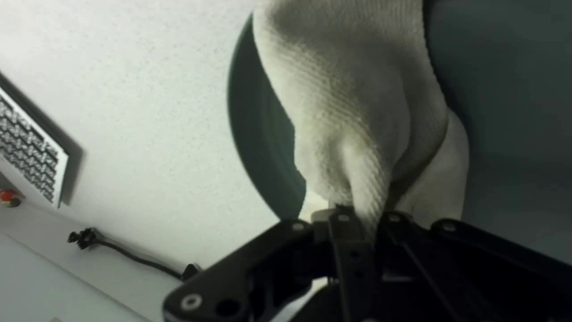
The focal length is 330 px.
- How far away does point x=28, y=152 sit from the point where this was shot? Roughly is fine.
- ~61 centimetres
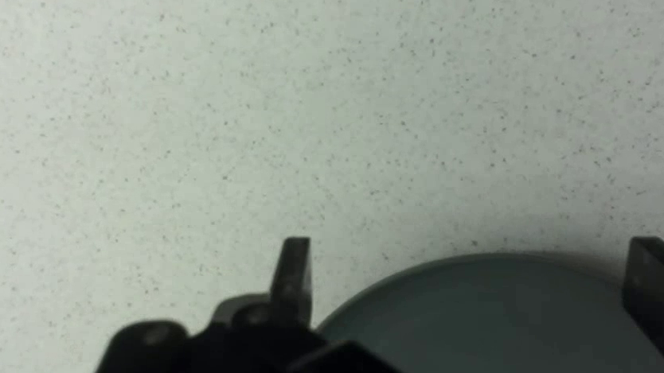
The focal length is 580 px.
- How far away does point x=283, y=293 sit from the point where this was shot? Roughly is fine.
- ~13 centimetres
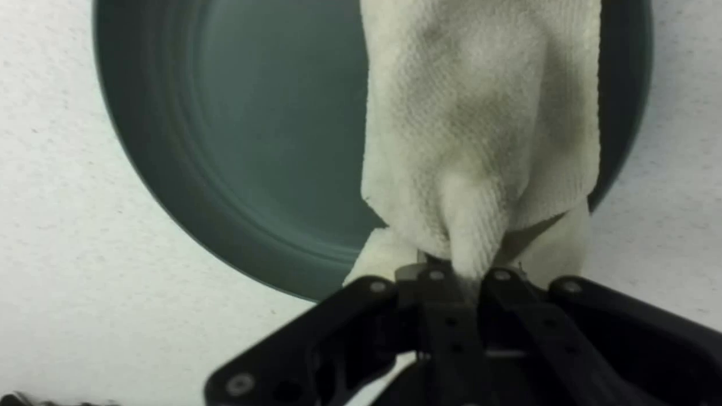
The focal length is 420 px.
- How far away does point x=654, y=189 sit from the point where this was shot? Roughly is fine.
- ~24 centimetres
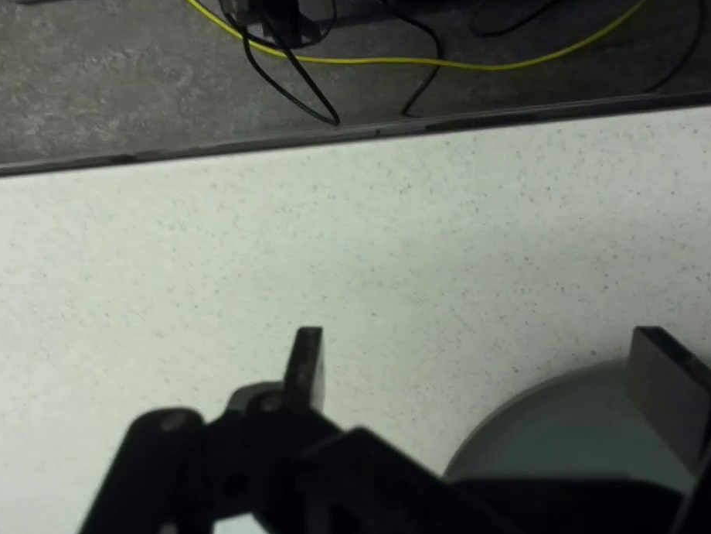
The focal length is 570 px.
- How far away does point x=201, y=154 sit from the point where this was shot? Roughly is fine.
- ~38 centimetres
